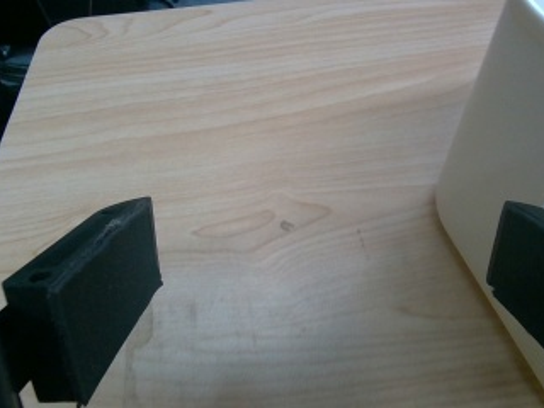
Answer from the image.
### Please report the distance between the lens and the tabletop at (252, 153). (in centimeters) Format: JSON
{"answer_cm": 19.0}

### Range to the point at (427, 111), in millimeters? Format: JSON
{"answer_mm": 201}

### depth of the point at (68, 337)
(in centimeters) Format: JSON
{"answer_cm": 6.4}

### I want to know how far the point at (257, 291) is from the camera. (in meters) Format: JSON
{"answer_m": 0.148}

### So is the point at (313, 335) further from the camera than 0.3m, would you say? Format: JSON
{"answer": false}

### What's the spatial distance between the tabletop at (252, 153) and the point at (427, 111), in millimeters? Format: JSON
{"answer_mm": 100}

